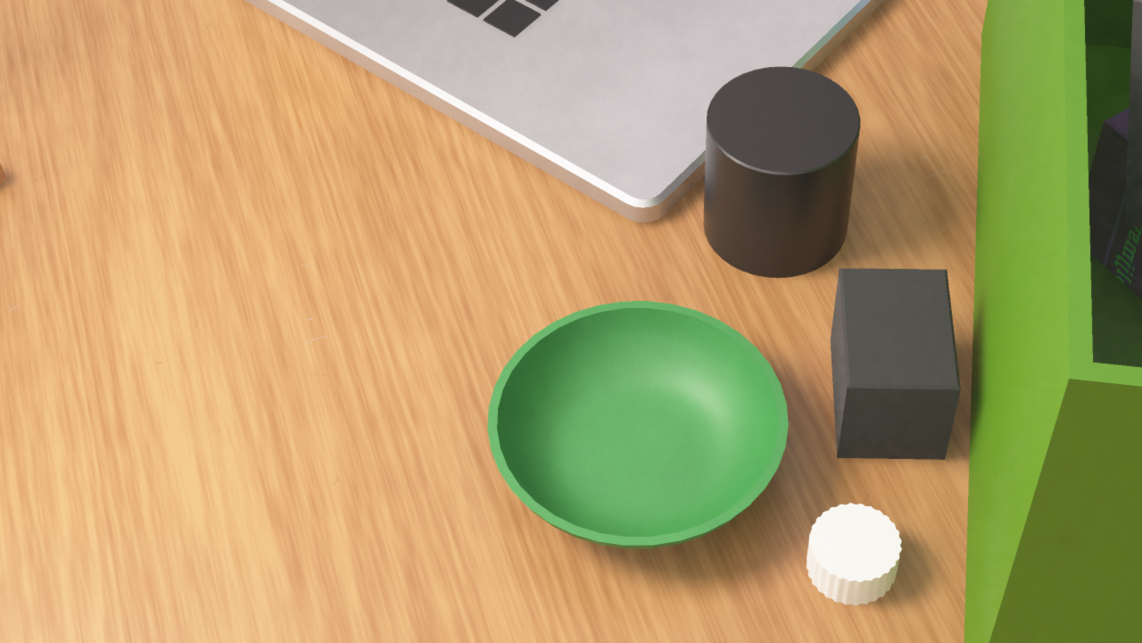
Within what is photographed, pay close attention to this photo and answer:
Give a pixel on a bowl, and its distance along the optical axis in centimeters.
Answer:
(637, 424), 57.6 centimeters

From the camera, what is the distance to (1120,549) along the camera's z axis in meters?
0.422

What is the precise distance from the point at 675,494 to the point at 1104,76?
25.1 centimetres

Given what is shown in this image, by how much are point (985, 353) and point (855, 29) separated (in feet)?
0.622

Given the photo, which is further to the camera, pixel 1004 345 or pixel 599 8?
pixel 599 8

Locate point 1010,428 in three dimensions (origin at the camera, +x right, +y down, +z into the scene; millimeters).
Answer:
(116, 28, 468)

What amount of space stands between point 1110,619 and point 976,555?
0.239ft

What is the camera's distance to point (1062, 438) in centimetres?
39.2

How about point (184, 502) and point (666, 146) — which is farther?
point (666, 146)

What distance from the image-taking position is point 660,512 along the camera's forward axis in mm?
554

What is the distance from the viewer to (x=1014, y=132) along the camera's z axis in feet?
1.751

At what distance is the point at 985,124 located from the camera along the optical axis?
63.5 cm

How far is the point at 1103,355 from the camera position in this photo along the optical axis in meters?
0.588

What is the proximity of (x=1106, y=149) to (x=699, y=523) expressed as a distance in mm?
185

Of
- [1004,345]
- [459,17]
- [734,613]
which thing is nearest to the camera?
[1004,345]

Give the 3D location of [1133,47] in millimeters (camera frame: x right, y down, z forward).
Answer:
(140, -68, 439)

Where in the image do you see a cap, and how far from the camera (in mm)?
(853, 554), 531 mm

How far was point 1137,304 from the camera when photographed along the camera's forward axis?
601mm

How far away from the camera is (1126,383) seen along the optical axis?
0.374 meters
